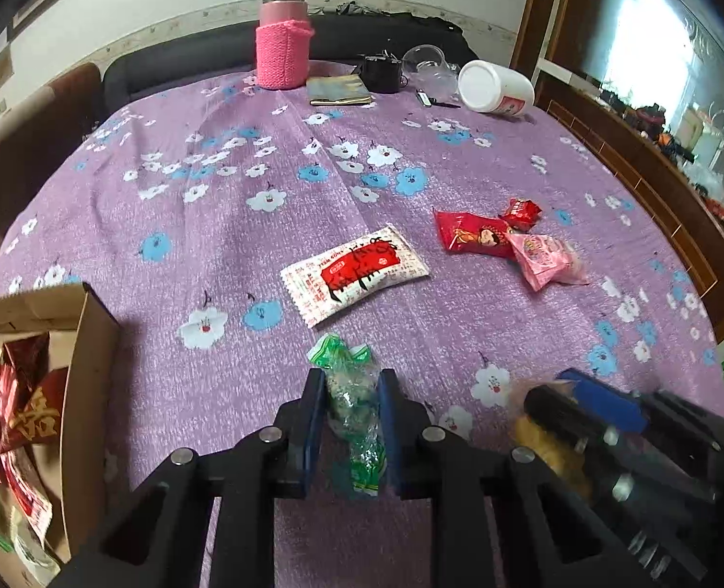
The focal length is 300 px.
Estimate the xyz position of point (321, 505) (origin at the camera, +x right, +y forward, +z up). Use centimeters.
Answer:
(-1.6, 9.7, -8.6)

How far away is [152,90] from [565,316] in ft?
5.109

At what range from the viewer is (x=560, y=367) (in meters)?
0.142

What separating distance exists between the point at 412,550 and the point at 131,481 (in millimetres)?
131

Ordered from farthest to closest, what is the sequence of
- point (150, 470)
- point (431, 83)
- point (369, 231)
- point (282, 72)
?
point (431, 83)
point (282, 72)
point (369, 231)
point (150, 470)

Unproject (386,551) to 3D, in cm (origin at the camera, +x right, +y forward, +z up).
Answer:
(1.1, 8.7, -10.6)

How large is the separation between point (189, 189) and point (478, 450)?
24.4cm

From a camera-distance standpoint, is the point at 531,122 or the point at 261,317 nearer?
the point at 261,317

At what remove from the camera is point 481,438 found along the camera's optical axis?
119 mm

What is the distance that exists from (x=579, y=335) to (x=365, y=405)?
149 millimetres

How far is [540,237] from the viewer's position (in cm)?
16.7

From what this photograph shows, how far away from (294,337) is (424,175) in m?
0.152

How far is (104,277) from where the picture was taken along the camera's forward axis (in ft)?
0.469

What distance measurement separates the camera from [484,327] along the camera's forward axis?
15.3 centimetres

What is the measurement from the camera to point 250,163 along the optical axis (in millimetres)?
216

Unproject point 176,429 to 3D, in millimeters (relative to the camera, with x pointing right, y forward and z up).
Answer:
(-84, 105, -61)

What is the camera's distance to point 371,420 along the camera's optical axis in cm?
11.1

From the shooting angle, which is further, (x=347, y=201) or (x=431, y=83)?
(x=431, y=83)

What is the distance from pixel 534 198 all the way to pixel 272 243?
0.235 m

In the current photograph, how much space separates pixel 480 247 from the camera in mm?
178

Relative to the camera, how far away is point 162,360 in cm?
12.2

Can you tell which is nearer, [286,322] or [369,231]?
[286,322]

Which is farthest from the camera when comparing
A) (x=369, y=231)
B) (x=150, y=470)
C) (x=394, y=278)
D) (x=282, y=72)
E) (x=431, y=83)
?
(x=431, y=83)
